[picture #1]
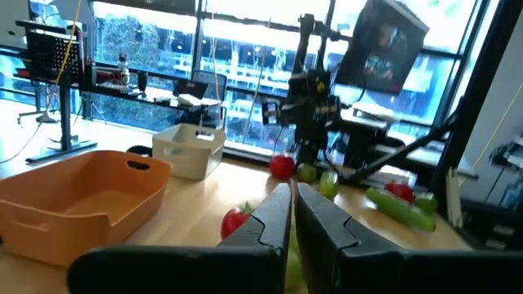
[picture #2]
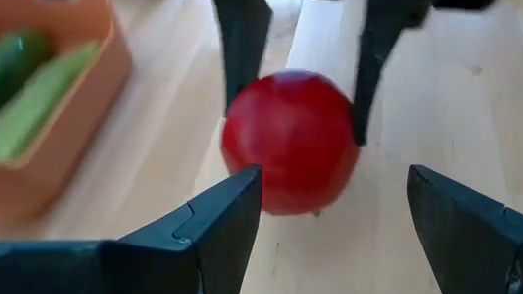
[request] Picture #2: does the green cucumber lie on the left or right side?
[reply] left
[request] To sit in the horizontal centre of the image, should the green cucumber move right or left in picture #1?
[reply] left
